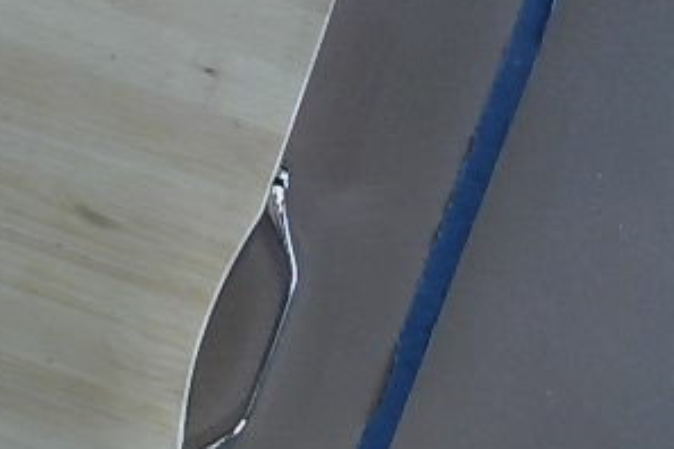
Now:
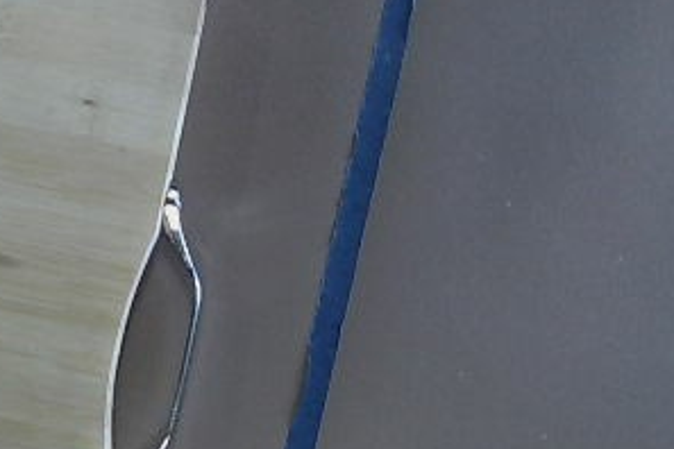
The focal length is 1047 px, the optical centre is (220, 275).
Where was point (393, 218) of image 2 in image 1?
[501, 227]
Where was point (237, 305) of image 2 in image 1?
[329, 295]
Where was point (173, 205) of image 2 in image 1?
[281, 186]
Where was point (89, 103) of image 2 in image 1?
[209, 71]
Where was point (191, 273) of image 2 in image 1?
[288, 258]
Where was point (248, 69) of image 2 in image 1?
[373, 56]
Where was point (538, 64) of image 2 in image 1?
[672, 88]
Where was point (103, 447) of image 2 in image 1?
[177, 422]
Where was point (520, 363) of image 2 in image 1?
[610, 391]
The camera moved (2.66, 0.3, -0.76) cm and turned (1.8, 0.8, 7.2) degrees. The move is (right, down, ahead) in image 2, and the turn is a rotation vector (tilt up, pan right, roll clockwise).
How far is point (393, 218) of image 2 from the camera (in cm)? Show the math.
Match in image 1: (501, 227)
Lens distortion: small
Without the rotation = (501, 227) rotated by (-1.8, -0.8, -7.2) degrees = (479, 226)
Shift in x = 479 - 393 = 86 px
Pixels from centre = 479 - 220 = 259 px
Depth = (focal length × move right - pixels from centre × move ahead) / shift = (1047 × 2.66 - 259 × (-0.76)) / 86 = (2785.02 - (-196.84)) / 86 = 2981.86 / 86 = 34.7 cm
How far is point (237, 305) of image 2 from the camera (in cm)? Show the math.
Match in image 1: (329, 295)
Lens distortion: small
Without the rotation = (329, 295) rotated by (-1.8, -0.8, -7.2) degrees = (318, 315)
Shift in x = 318 - 237 = 81 px
Pixels from centre = 318 - 220 = 98 px
Depth = (focal length × move right - pixels from centre × move ahead) / shift = (1047 × 2.66 - 98 × (-0.76)) / 81 = (2785.02 - (-74.48)) / 81 = 2859.5 / 81 = 35.3 cm
